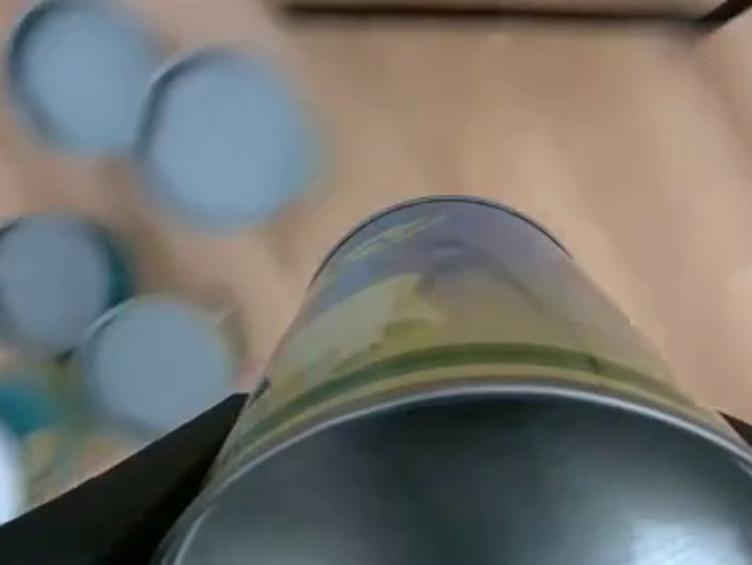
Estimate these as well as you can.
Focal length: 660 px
To tow the blue-grey lid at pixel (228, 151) toward the nearer side edge of the picture, do you pull it left?
yes

Hit the blue-grey lid sideways toward the nearest side edge of the frame. Which way is that, left or right?
left

